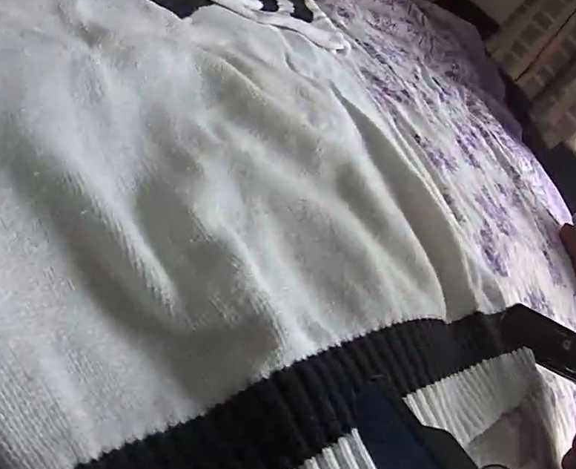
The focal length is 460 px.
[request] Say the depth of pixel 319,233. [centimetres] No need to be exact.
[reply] approx. 18 centimetres
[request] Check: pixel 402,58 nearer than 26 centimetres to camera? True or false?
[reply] false
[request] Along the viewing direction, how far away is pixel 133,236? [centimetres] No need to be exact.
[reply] approx. 12 centimetres
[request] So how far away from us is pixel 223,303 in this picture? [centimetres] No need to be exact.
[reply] approx. 13 centimetres
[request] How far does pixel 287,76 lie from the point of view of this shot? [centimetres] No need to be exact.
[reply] approx. 27 centimetres
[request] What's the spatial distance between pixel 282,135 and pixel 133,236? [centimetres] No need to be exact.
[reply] approx. 11 centimetres
